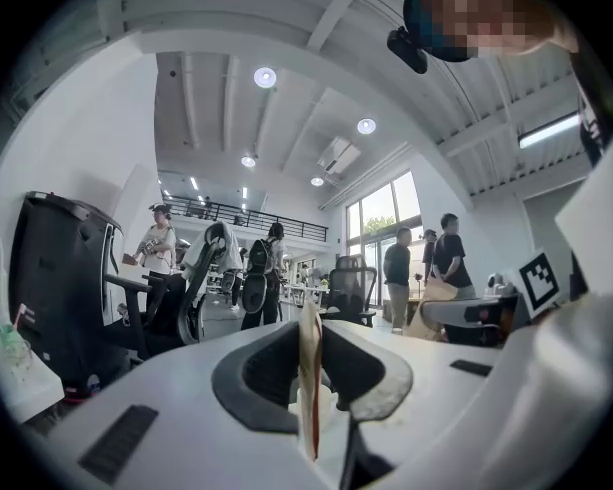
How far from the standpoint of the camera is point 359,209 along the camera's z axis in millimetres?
5692

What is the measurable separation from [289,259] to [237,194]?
385.2 cm

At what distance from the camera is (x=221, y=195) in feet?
18.871

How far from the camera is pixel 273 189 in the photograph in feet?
20.482

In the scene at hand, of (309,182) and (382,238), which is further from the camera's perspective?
(309,182)

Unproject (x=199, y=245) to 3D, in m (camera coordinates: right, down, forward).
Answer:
(-0.607, 0.004, 0.751)

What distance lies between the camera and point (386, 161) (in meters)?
4.105

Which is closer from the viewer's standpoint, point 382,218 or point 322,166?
point 382,218

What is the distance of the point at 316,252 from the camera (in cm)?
679.7

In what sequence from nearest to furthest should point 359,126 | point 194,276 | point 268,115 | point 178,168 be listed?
1. point 194,276
2. point 359,126
3. point 268,115
4. point 178,168

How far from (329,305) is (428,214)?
3545mm

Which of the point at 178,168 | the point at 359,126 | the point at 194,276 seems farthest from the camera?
the point at 178,168

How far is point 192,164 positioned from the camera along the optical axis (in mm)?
4861

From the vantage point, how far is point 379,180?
474.2cm

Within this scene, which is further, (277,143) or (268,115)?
(277,143)

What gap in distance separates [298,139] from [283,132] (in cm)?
59.9

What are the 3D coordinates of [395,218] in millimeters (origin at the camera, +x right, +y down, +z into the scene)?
(2764, -823, 4246)

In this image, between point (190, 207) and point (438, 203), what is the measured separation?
8102 mm

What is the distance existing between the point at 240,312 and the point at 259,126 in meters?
5.931

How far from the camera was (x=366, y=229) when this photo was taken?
17.351ft

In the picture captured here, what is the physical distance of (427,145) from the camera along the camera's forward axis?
125.5 centimetres

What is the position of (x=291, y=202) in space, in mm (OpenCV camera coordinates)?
(-666, -1892, 6515)

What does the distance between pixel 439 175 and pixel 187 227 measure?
7.912 meters
